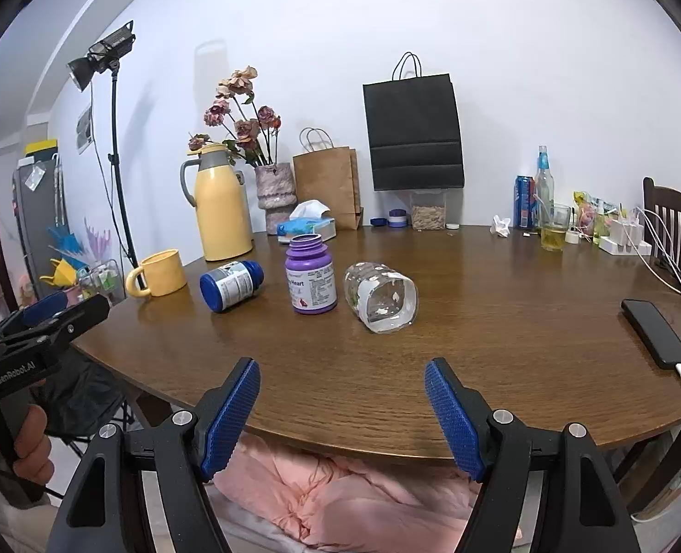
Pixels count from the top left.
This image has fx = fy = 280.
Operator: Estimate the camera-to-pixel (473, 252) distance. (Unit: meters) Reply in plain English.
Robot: The distance between the lens and pixel (473, 252) is 0.562 metres.
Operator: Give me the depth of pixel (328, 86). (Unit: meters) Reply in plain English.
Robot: The distance from the camera to pixel (328, 86) is 0.792 metres.
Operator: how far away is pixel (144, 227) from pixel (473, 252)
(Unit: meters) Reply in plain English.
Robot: The real-world distance between pixel (473, 252) and pixel (144, 227) is approximately 1.593 metres.
